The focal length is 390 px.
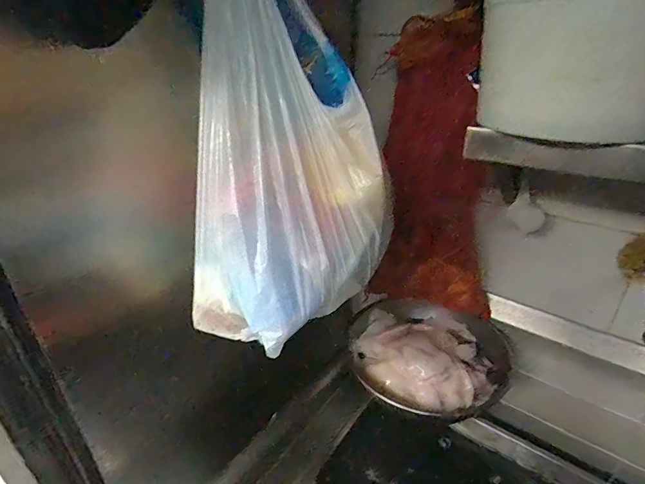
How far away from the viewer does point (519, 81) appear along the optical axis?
0.492 m

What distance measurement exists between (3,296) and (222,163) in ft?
0.804

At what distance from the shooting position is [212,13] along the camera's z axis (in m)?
0.416

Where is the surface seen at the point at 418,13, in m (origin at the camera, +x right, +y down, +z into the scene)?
(0.160, -0.381, 0.657)

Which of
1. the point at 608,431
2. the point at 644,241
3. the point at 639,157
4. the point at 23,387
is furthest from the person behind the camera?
the point at 608,431

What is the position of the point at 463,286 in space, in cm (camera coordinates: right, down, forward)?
(30.4, 9.7, 84.9)

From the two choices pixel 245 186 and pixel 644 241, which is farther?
pixel 644 241

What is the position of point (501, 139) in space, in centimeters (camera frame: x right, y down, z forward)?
(19.2, -11.0, 42.2)

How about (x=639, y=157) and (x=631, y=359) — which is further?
(x=631, y=359)

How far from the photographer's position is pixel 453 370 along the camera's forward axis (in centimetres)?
72.1

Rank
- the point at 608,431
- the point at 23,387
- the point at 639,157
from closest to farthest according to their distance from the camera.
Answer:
the point at 639,157, the point at 23,387, the point at 608,431

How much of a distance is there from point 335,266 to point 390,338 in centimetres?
39.1

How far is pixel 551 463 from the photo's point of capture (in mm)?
670

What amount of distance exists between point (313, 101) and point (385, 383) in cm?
52.6

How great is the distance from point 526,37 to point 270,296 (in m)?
0.402

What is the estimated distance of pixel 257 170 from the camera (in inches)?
16.70

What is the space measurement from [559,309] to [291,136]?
0.692 metres

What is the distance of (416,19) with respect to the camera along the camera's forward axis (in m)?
0.667

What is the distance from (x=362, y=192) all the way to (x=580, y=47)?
24.4 cm

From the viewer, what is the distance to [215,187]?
43.5 cm

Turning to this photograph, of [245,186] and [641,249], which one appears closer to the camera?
[245,186]

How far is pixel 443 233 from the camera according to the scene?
0.835 m

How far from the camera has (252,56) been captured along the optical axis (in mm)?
420
